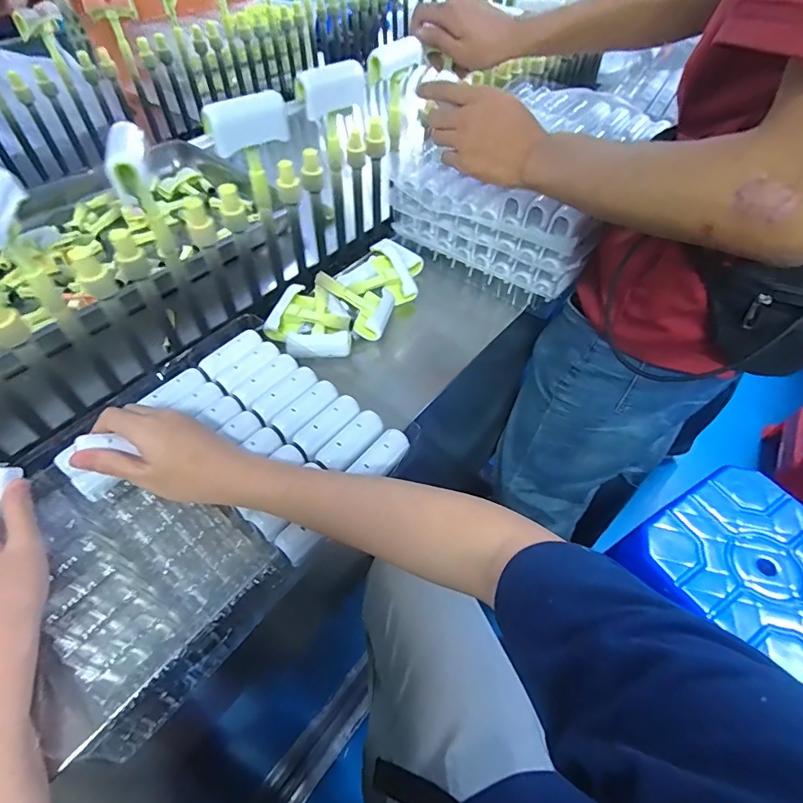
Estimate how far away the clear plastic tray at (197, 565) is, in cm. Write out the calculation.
Edges: (380, 418), (51, 775)
Actual size: about 46.4 cm
Apparent size = sqrt((380 - 51)^2 + (775 - 418)^2) = 485 px
Focal length: about 460 px
Depth = focal length * actual size / apparent size = 460 * 46.4 / 485 = 44.0 cm
